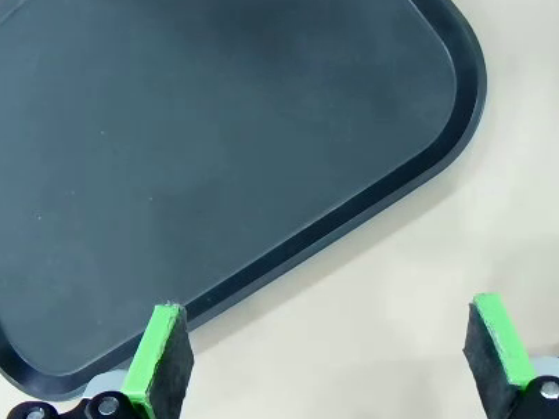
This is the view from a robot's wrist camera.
What's the z-distance of the spot at pixel (540,372) from the camera?
[A] 9.4 centimetres
[B] 3.7 centimetres
[C] 5.9 centimetres
A
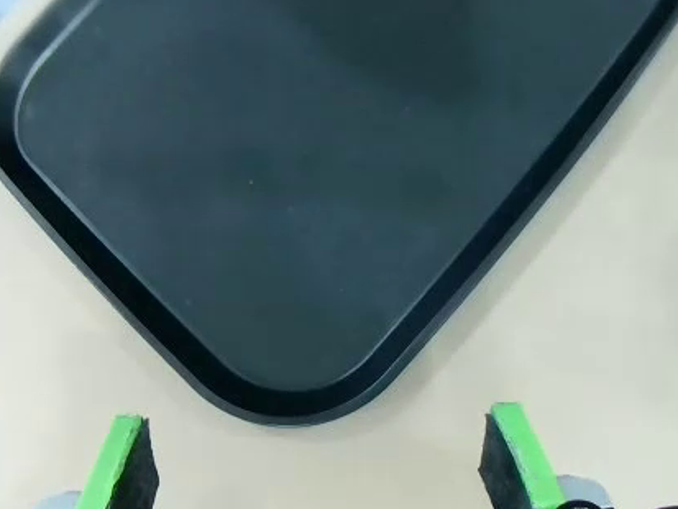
What's the z-distance of the spot at pixel (250,46) from the camera?
[A] 13.5 centimetres
[B] 27.6 centimetres
B
